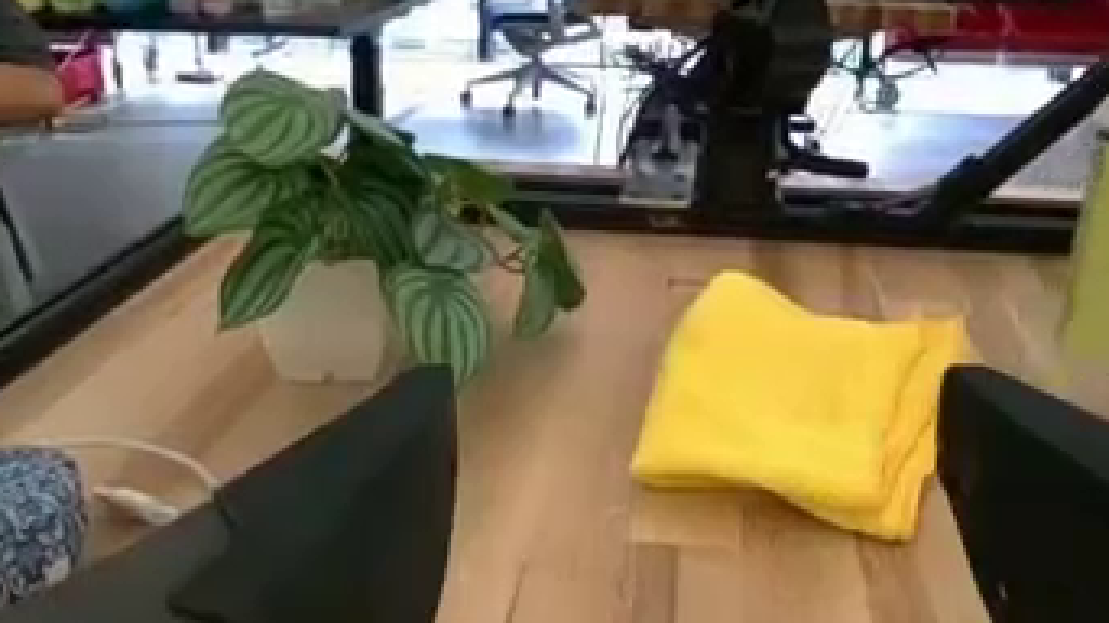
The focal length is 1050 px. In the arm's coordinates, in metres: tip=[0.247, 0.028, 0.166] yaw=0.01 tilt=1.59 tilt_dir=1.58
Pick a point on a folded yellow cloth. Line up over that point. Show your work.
Folded yellow cloth: at (802, 400)
Going straight down, the gripper lands: below the image
Gap right in the image ≈ 0.074 m
Gap up in the image ≈ 0.310 m
Image right, in the arm's axes = (cos(yaw), sin(yaw)) = (cos(0.01), sin(0.01)) = (1.000, 0.010)
Image up, in the arm's axes = (-sin(yaw), cos(yaw)) = (-0.010, 1.000)
Move = gap right × image right + gap up × image up = 0.074 × (1.000, 0.010) + 0.310 × (-0.010, 1.000) = (0.071, 0.311) m
Target = tip + move = (0.247, 0.028) + (0.071, 0.311) = (0.318, 0.339) m
Distance to move = √(0.071² + 0.311²) = 0.319 m
Lined up to begin with (within 0.02 m)? 0.319 ≥ 0.02, so no
